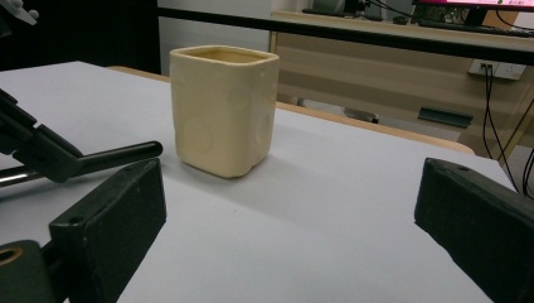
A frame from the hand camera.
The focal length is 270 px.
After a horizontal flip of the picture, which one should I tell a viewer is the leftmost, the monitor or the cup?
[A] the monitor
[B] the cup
[A] the monitor
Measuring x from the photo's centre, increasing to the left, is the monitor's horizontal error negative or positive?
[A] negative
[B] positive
[A] negative
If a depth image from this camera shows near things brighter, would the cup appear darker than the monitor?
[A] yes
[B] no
[B] no
